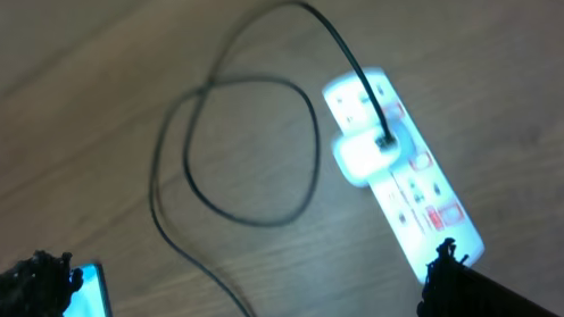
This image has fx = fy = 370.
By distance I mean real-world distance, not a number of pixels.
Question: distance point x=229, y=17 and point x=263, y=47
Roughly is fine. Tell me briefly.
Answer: Just about 7cm.

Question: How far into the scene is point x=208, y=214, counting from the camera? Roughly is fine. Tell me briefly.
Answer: Roughly 44cm from the viewpoint.

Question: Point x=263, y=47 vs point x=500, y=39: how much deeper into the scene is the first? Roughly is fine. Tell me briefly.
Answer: 7cm more distance.

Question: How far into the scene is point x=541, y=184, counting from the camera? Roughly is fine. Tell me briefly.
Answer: About 35cm from the camera.

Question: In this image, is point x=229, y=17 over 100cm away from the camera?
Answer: nope

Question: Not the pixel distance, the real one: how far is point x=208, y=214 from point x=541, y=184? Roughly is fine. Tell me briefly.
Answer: 34cm

